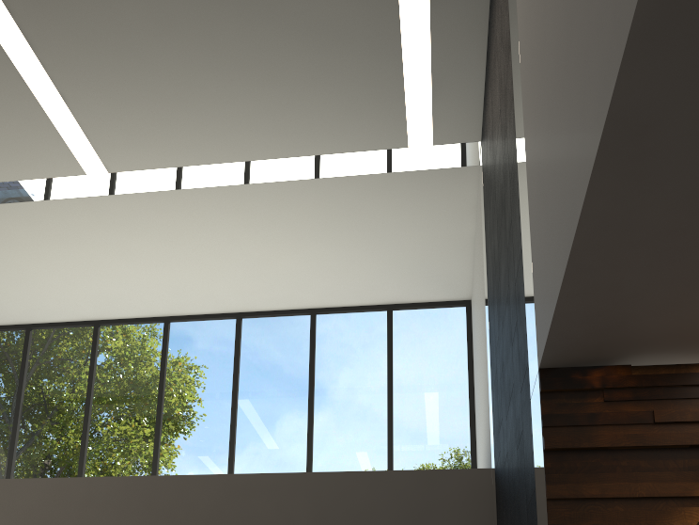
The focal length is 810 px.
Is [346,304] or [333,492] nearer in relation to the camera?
[333,492]

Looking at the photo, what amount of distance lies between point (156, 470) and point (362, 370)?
2529 millimetres

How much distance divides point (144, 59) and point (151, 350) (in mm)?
4023

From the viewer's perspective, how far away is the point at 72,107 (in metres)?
6.65

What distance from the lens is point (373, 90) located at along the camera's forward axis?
21.4 feet

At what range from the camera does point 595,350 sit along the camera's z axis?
298 centimetres

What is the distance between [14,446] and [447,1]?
6529mm

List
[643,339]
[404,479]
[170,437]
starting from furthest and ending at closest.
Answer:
[170,437] → [404,479] → [643,339]

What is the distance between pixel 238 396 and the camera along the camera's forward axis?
8955 mm

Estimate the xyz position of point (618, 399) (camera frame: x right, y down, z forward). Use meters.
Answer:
(1.00, 0.50, 3.03)

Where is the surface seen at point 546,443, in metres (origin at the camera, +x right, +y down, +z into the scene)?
(0.73, 0.65, 2.95)

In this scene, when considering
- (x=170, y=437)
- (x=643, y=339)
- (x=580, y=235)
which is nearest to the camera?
(x=580, y=235)

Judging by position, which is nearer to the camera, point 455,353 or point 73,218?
point 73,218

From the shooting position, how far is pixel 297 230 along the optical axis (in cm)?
807

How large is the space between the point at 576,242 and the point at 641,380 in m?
0.93

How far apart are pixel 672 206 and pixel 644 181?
15cm

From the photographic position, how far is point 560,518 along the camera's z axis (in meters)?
2.82

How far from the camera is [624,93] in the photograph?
1902 millimetres

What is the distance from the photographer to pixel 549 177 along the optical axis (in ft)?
9.51

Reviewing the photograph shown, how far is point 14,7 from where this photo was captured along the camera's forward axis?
231 inches

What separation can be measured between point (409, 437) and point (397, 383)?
631mm

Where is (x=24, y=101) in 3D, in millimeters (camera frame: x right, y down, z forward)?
(-2481, -1196, 6584)
